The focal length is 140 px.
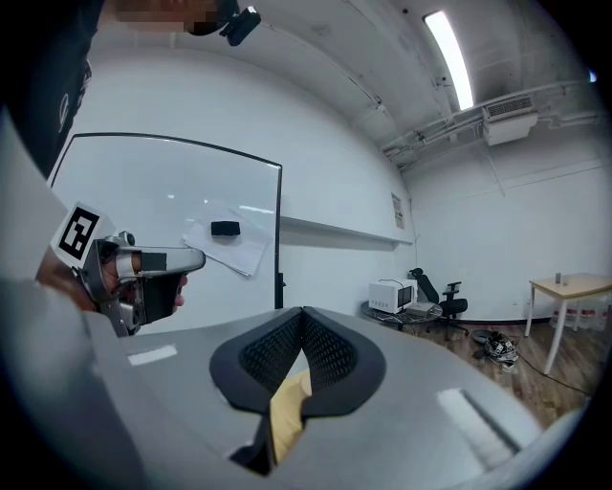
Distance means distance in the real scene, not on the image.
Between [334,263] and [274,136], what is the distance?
1167 mm

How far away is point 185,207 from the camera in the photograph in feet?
1.52

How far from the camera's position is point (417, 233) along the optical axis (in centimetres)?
234.5

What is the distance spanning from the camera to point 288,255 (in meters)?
1.05

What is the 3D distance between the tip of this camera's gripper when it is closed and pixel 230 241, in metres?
0.54

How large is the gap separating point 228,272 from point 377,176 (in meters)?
2.08

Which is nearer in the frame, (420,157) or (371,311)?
(371,311)

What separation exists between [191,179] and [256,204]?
12.04 inches

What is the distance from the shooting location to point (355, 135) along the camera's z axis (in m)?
1.67

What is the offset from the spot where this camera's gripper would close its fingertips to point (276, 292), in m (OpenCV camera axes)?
(-0.129, 0.182, 0.540)

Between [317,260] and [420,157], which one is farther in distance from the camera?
[420,157]

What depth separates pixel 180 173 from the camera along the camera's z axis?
1.500 feet

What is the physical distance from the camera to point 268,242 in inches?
25.53

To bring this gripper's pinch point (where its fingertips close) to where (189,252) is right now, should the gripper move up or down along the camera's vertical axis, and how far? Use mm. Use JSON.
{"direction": "up", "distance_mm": 41}

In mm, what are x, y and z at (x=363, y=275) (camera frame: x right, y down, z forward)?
(652, 376, 1554)

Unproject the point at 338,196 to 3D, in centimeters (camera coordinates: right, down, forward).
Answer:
(29.0, -40.0, 123.4)

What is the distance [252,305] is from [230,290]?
0.12m

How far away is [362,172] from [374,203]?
0.39 m

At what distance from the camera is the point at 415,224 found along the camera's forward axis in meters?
2.38

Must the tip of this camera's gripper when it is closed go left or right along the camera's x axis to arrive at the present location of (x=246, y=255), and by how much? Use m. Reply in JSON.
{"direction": "left", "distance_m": 0.245}

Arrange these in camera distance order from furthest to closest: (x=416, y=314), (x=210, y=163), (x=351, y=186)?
1. (x=351, y=186)
2. (x=416, y=314)
3. (x=210, y=163)

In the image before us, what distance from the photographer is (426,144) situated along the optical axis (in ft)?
5.71

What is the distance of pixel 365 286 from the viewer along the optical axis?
1.55 m

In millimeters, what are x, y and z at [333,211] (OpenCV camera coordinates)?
(221, -244, 1157)

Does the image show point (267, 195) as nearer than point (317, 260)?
Yes

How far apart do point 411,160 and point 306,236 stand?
2.84 m

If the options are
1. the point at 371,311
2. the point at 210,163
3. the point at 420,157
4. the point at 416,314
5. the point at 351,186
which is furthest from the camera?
the point at 420,157
